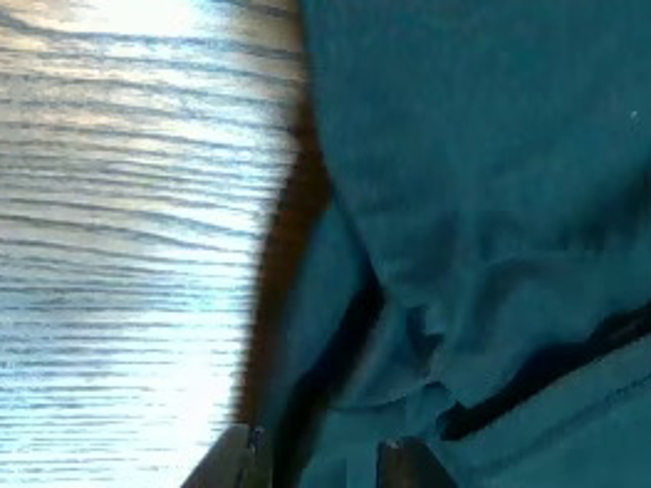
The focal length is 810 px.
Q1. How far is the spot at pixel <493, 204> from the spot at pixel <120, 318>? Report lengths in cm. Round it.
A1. 9 centimeters

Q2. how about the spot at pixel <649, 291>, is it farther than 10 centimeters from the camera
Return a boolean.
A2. true

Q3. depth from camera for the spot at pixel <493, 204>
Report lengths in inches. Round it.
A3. 8 inches

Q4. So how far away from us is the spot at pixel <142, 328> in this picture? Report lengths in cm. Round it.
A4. 20 centimeters

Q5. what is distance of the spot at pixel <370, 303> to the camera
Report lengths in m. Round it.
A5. 0.20 meters

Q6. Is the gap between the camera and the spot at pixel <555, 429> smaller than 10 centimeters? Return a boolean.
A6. false

